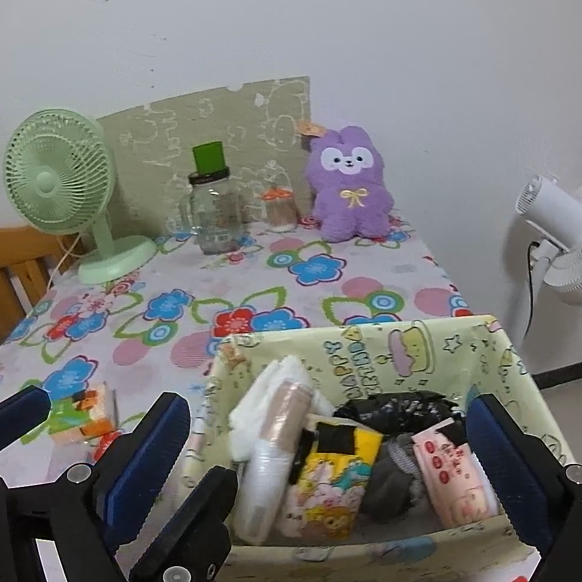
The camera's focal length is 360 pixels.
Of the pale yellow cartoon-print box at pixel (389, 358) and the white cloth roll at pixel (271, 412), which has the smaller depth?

Looks like the white cloth roll.

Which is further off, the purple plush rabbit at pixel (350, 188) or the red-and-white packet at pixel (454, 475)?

The purple plush rabbit is more distant.

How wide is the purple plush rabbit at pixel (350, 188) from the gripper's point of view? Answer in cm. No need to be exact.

My estimate is 12 cm.

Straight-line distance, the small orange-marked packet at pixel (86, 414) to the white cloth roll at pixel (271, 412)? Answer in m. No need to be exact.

Straight line: 0.22 m.

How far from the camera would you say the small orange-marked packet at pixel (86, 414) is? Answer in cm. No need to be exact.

The small orange-marked packet at pixel (86, 414) sits about 27 cm away.

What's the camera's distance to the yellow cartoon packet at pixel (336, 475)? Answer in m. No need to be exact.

It's about 0.19 m away.

